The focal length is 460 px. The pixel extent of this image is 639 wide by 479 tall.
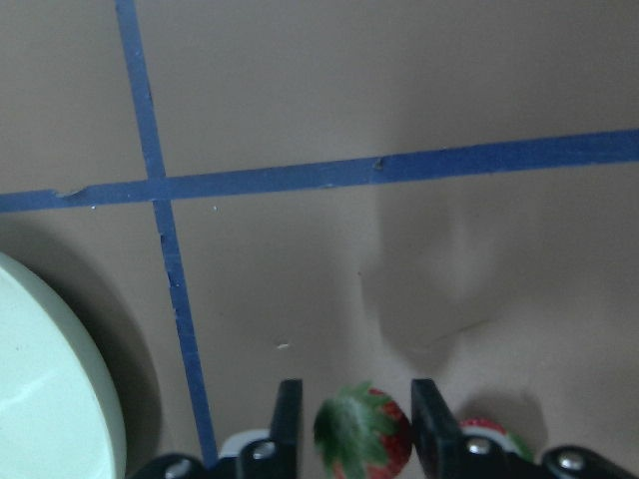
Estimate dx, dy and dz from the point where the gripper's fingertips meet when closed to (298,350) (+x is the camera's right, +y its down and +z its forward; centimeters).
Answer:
(-2.2, -1.0, 4.1)

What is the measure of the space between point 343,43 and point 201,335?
0.466 feet

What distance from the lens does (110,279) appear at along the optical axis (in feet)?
0.748

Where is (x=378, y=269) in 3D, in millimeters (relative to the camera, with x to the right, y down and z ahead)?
(22, 11, 179)

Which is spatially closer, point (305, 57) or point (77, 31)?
point (305, 57)

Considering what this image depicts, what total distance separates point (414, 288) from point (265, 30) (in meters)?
0.112

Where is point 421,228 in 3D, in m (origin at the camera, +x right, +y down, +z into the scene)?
(0.037, -0.005, 0.169)

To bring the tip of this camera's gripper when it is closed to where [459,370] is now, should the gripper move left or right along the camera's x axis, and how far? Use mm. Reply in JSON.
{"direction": "right", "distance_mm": 41}

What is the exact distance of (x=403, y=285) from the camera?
0.177 m

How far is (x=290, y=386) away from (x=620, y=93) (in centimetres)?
13.7

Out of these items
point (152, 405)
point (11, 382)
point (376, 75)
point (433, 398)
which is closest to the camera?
point (433, 398)

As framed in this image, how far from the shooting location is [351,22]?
160 millimetres

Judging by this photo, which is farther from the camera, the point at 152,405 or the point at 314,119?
the point at 152,405

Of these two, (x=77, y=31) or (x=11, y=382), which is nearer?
(x=77, y=31)

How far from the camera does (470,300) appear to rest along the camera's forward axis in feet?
0.557

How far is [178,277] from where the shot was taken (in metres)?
0.214

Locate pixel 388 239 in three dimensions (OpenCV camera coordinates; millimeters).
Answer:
(26, -1, 175)

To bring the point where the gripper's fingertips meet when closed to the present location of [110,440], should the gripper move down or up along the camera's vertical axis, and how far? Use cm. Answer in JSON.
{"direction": "down", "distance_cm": 3.6}

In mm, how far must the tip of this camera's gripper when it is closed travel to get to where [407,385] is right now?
35

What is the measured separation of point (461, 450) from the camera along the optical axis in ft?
0.364

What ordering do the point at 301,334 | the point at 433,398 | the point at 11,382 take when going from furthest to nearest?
1. the point at 11,382
2. the point at 301,334
3. the point at 433,398

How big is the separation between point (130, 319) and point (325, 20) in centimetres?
16.5

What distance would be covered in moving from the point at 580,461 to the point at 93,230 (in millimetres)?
214

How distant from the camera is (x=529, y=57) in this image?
14.4 cm

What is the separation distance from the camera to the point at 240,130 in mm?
185

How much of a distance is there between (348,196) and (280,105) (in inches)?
1.71

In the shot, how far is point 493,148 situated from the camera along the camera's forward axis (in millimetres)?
154
